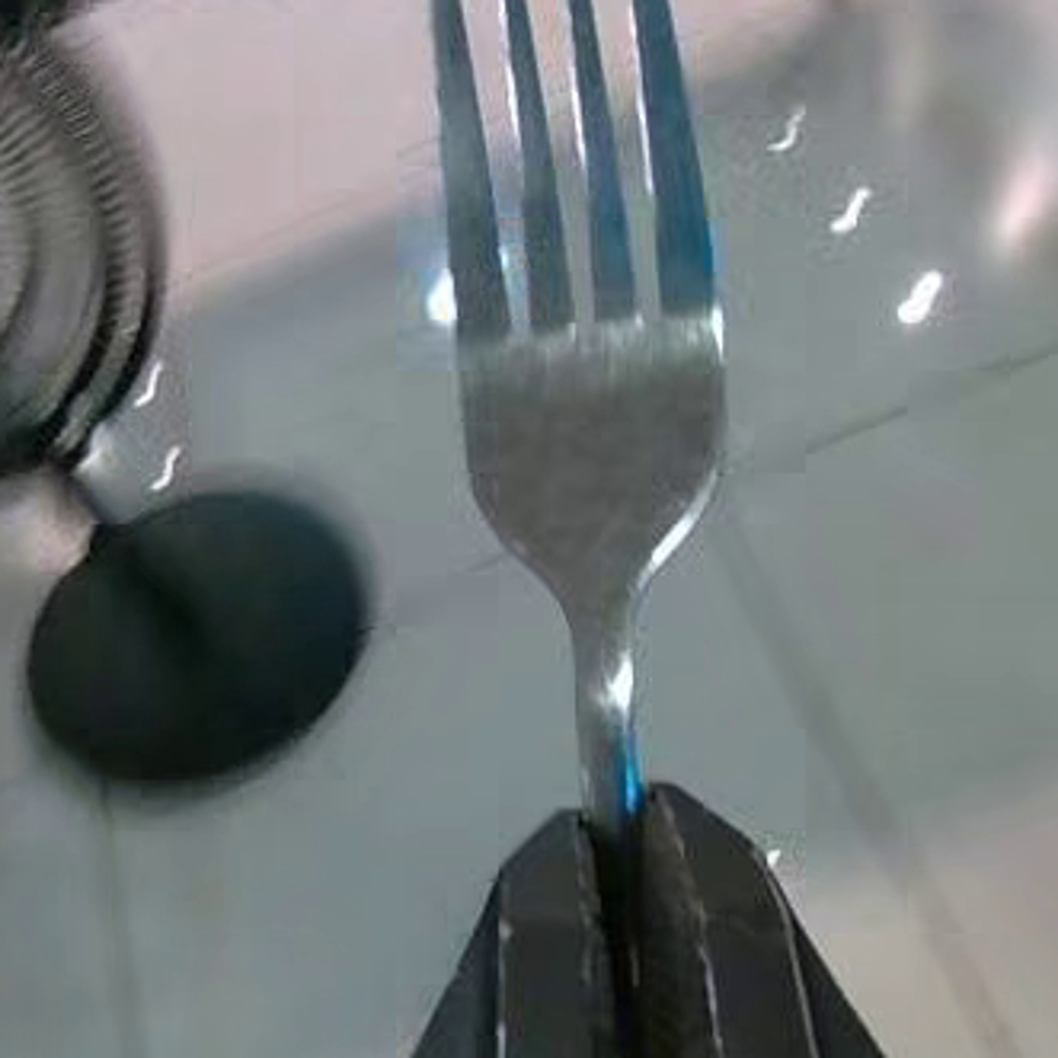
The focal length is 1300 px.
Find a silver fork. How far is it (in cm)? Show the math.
Pixel: (596, 413)
Endpoints: (463, 387), (721, 365)
Span in the image = sqrt((721 - 463)**2 + (387 - 365)**2) = 259 px
Actual span ~ 2.4 cm
Depth = focal length * actual span / span in the image = 1300 * 2.4 / 259 = 12.0 cm
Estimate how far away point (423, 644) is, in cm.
101.1
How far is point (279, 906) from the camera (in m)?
0.929
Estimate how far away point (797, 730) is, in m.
0.902
